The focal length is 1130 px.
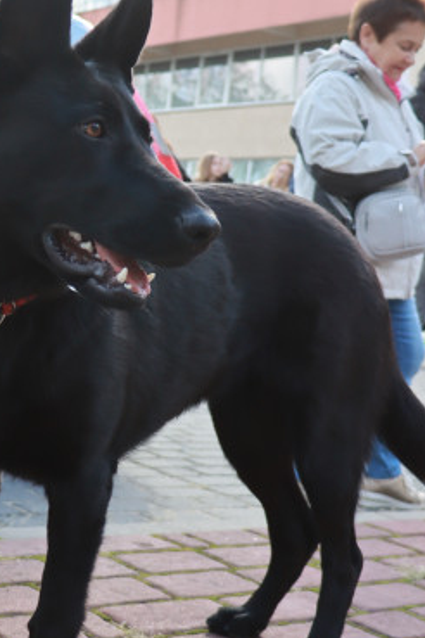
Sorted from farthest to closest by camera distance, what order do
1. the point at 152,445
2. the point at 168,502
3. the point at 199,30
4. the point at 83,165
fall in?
the point at 199,30 > the point at 152,445 > the point at 168,502 > the point at 83,165

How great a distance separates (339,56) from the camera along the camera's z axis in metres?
4.97

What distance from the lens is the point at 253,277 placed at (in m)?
2.93

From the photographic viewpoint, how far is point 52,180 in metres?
2.14

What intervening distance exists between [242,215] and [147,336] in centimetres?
56

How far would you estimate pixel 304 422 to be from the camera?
294cm

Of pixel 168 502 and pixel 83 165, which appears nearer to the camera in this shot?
pixel 83 165

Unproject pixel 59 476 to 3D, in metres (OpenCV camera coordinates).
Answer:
(-0.31, 0.32, 2.28)

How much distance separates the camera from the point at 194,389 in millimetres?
2841

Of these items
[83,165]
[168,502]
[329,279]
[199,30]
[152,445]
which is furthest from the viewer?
[199,30]

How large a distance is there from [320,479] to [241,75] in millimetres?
31800

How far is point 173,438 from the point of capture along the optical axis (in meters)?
6.53

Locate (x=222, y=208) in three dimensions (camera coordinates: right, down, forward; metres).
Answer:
(0.02, -0.28, 2.92)

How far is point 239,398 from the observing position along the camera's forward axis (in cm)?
319

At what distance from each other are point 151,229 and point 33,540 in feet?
6.02

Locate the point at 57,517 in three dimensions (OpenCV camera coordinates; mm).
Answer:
(-312, 401, 2262)

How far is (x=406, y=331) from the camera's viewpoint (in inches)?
202

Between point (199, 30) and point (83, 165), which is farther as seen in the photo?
point (199, 30)

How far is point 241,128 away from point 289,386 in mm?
30365

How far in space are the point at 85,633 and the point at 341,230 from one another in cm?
129

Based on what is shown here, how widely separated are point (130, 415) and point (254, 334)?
1.83ft

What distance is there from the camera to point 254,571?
368 cm

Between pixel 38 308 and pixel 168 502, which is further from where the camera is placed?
pixel 168 502
